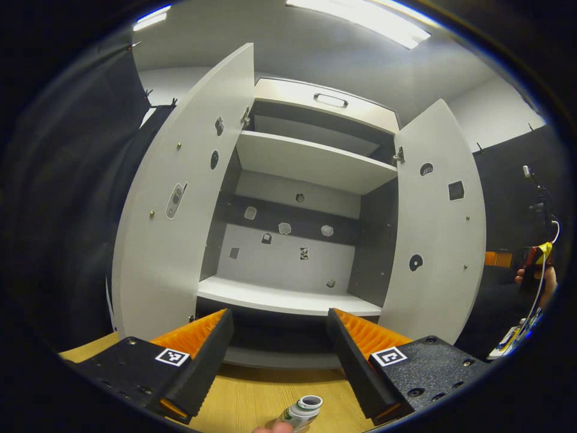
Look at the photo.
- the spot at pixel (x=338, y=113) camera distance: 20.9 inches
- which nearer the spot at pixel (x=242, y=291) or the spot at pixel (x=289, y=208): the spot at pixel (x=242, y=291)
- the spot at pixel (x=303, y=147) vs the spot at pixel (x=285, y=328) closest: the spot at pixel (x=303, y=147)
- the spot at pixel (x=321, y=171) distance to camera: 25.0 inches
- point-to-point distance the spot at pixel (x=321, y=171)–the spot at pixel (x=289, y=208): 8.1 inches
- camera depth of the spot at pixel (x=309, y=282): 27.8 inches
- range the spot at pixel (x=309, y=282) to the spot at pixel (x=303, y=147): 21.8 inches
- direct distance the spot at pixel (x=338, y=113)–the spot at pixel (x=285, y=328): 35.3 inches
